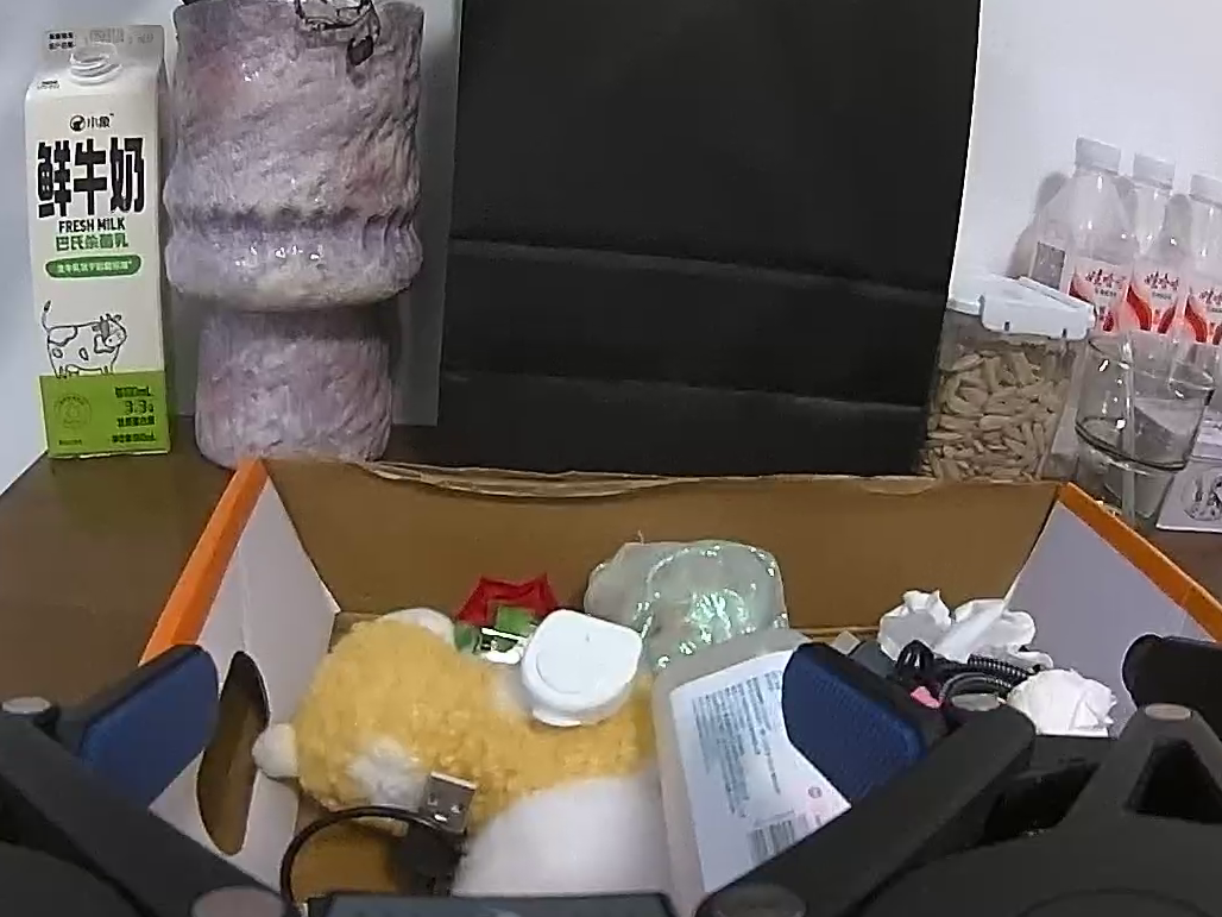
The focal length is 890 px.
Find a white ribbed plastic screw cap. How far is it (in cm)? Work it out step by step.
Pixel: (578, 658)
Endpoints: (523, 656), (631, 688)
Apparent span = √((631 − 523)² + (688 − 656)²) = 113 px
Physical span ≈ 2.7 cm
Distance from the camera = focal length × physical span ÷ apparent span = 890 × 2.7 ÷ 113 = 21.3 cm
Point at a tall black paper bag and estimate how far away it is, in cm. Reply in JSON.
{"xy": [717, 79], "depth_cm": 38.7}
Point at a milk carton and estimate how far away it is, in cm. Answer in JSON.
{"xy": [95, 159], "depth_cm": 40.7}
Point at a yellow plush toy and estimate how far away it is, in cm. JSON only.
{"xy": [392, 713], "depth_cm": 21.5}
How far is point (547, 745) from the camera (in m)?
0.202
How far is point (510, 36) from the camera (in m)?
0.381
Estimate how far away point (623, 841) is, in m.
0.179
